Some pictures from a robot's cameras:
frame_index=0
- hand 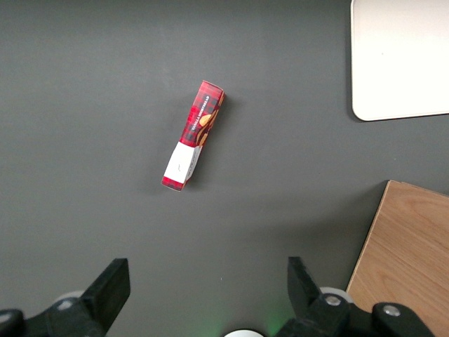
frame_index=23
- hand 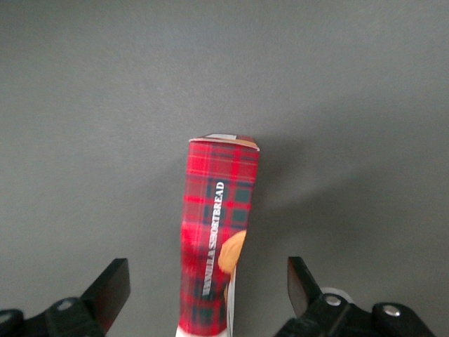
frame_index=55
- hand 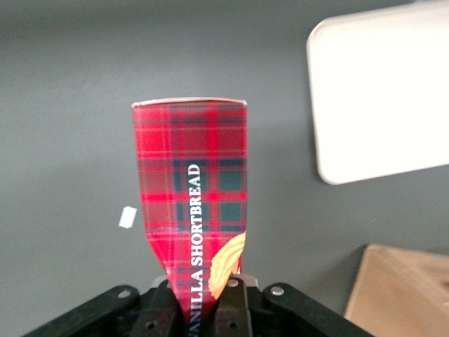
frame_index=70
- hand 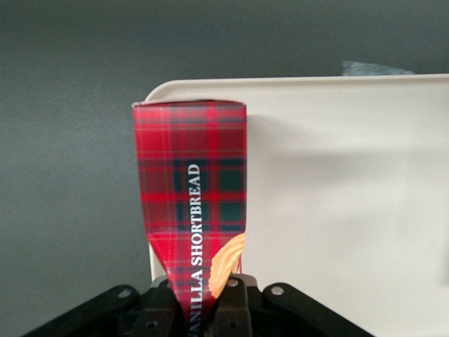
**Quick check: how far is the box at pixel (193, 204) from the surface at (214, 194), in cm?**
0.9 cm.

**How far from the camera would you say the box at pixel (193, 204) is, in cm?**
10.0 cm.

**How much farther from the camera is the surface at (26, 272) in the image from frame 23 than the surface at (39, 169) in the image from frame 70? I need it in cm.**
3.8 cm.

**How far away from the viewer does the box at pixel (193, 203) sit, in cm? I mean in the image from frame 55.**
10.0 cm.

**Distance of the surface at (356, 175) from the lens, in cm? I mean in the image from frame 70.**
25.6 cm.

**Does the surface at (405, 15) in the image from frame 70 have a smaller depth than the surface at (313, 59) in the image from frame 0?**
Yes.

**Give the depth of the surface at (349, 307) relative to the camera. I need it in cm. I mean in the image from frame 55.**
53.5 cm.

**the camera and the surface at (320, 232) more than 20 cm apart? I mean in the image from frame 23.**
Yes.

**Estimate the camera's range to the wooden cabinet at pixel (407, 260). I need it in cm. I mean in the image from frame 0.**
50.4 cm.

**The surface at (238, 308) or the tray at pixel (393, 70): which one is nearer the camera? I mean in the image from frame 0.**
The tray at pixel (393, 70).

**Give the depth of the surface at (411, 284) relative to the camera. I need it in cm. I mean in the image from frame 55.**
40.8 cm.

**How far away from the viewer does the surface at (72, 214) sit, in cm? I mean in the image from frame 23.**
27.0 cm.

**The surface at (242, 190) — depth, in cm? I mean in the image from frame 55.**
10.0 cm.

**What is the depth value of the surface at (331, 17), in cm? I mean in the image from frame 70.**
23.8 cm.

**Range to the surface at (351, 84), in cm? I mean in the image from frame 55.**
44.7 cm.

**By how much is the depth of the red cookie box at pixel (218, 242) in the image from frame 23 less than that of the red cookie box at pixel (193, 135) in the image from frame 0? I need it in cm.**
35.9 cm.

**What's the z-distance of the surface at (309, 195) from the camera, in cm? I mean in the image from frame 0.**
62.5 cm.

